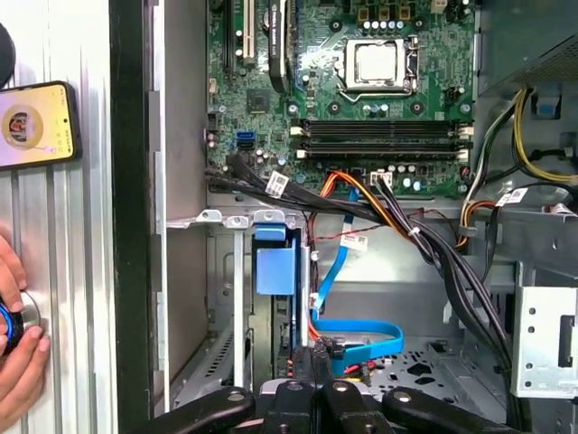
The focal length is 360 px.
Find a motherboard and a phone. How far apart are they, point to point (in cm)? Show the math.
Motherboard: at (354, 86), depth ≈ 32.3 cm
Phone: at (39, 113), depth ≈ 35.4 cm
Gap across the image ≈ 30.9 cm
Depth gap = 35.4 - 32.3 = 3.1 cm
Straight-line distance = √(gap across the image² + depth gap²) = √(30.9² + 3.1²) = 31.1 cm
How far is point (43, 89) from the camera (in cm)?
35.2
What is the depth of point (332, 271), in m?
0.30
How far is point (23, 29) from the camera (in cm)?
36.3
